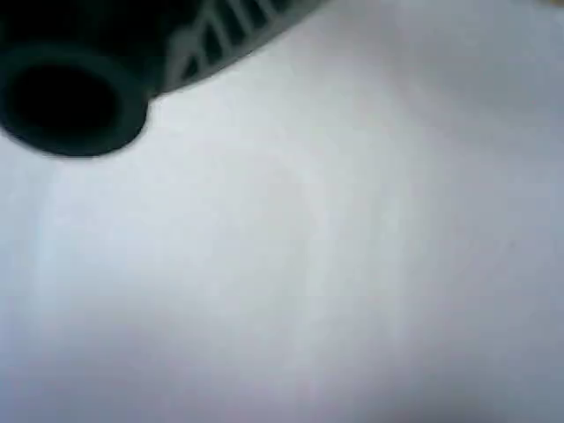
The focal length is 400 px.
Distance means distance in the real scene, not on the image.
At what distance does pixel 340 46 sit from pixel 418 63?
3.3 cm

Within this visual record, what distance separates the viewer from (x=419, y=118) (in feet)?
0.57

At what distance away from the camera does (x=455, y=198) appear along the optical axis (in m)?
0.19

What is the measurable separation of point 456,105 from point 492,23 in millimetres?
33

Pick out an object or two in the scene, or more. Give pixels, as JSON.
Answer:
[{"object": "black sleeve", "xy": [71, 100]}]

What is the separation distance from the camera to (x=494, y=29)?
15.9cm

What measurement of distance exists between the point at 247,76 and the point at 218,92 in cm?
1.5

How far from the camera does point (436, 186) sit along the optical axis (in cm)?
18.7

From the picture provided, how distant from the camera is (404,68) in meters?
0.17

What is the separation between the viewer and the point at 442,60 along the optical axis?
0.539 feet

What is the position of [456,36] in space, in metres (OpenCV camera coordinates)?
(0.072, -0.067, 0.161)

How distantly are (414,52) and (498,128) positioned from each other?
50mm

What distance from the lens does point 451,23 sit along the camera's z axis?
0.521 ft

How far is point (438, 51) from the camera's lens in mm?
163

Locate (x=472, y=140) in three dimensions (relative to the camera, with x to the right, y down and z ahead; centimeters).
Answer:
(8.6, -2.9, 17.7)
